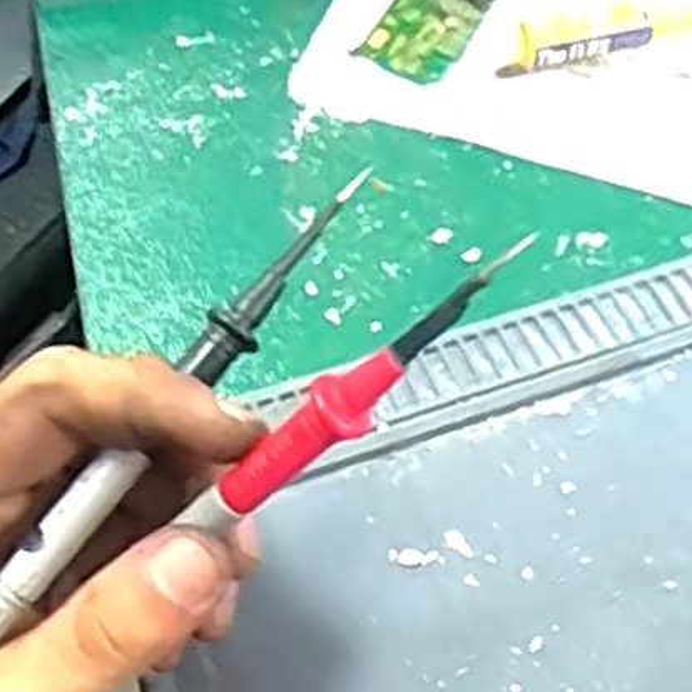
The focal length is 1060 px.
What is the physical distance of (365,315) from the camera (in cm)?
32.2

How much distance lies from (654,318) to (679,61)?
107mm

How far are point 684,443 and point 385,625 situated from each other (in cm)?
10.2

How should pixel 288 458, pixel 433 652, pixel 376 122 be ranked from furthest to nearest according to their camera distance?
pixel 376 122, pixel 433 652, pixel 288 458

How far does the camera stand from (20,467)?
20.5cm

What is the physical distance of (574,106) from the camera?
1.221 ft

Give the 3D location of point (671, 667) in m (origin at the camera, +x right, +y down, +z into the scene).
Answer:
(0.083, 0.082, 0.262)

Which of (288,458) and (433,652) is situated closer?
(288,458)

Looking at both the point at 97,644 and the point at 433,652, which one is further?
the point at 433,652

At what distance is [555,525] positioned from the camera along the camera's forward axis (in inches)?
11.10

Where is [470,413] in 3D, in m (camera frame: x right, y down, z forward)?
(0.035, 0.020, 0.300)

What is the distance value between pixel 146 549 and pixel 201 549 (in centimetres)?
1.1

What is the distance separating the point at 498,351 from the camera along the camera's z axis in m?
0.313

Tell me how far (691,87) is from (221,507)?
25.5 centimetres

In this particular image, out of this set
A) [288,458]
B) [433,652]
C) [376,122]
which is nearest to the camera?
[288,458]

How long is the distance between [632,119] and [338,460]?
166 millimetres

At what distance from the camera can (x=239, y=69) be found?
1.239 ft

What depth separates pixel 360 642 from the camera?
0.855 ft

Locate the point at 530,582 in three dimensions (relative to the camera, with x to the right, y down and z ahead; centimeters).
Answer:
(4.8, 6.2, 27.2)

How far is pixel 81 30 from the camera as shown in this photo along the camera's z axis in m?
0.387

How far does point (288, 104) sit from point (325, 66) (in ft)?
0.069

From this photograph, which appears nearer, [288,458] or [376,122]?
[288,458]

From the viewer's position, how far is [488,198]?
348 mm
